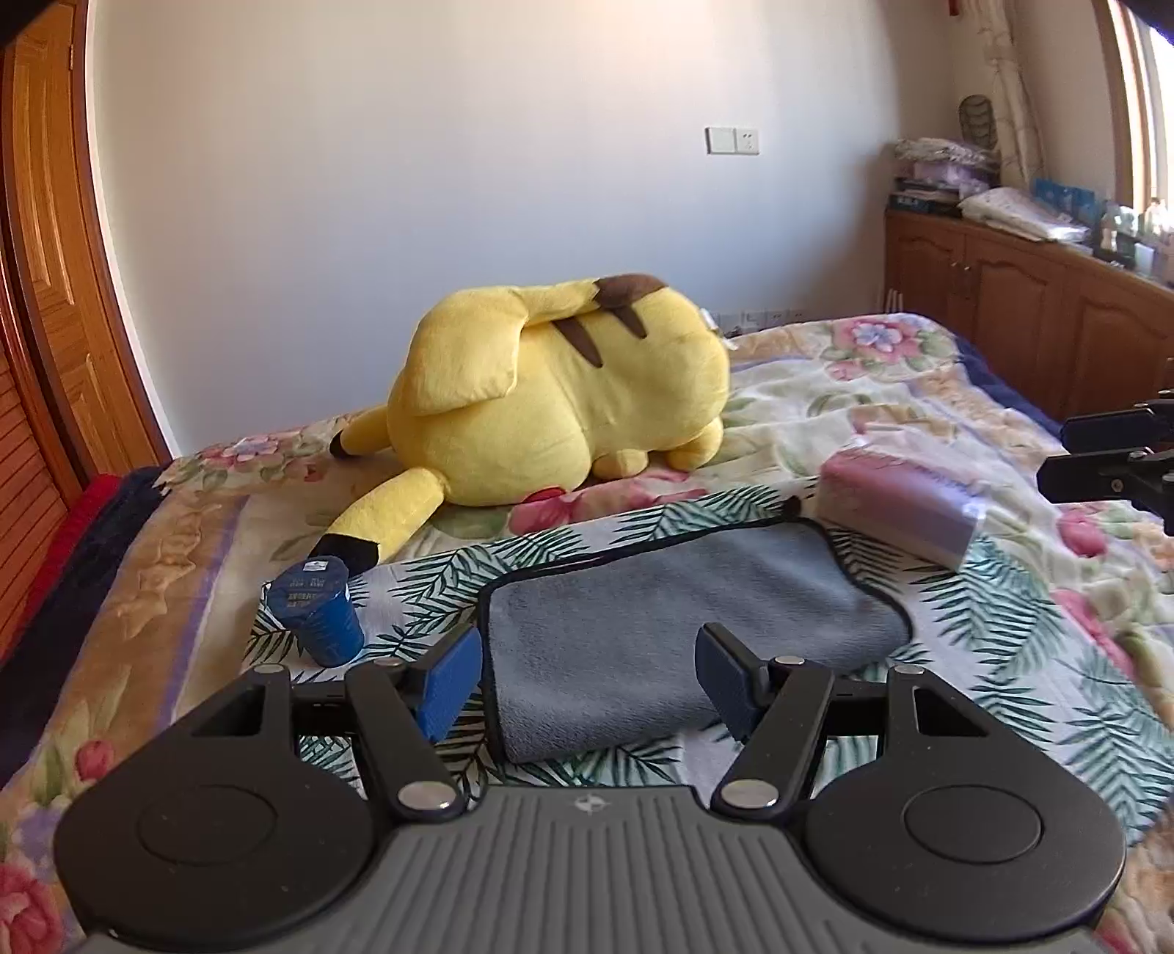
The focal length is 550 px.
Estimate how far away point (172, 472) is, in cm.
65.6
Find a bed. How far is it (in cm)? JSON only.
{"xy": [147, 587], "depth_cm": 43.9}
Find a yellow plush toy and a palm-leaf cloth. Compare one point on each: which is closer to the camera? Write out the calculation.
Yellow plush toy: pixel (557, 396), depth: about 54.8 cm
Palm-leaf cloth: pixel (1012, 609), depth: about 34.5 cm
Compare the depths: 34.5 < 54.8
Closer to the camera: palm-leaf cloth
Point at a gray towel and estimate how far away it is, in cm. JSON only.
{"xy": [682, 624], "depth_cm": 37.5}
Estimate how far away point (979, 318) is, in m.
1.212
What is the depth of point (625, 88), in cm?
117.1
